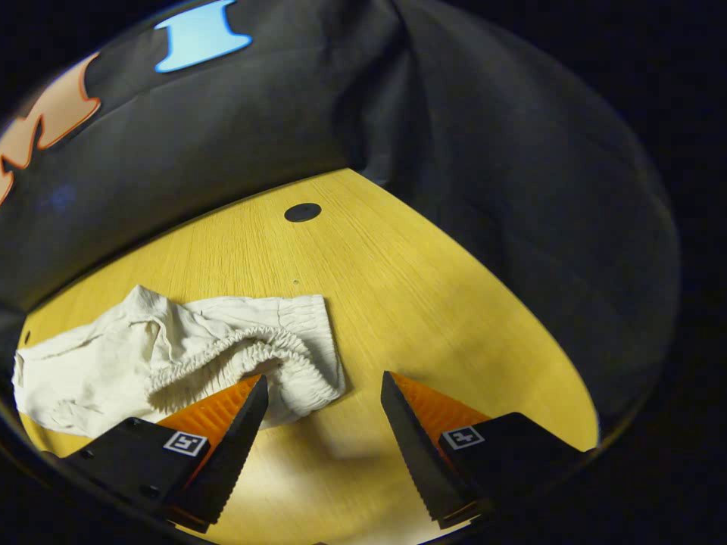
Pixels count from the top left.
For this image, determine the depth of the surface at [265, 337].
a: 31.4 cm
b: 15.1 cm
c: 65.3 cm
d: 136.0 cm
-> b: 15.1 cm
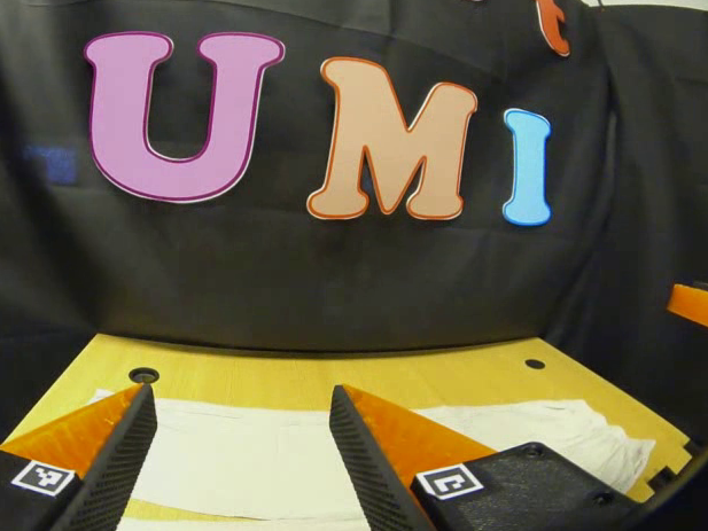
For this image, determine the depth of the surface at [130, 165].
a: 31.4 cm
b: 21.2 cm
c: 14.4 cm
d: 46.4 cm
-> d: 46.4 cm
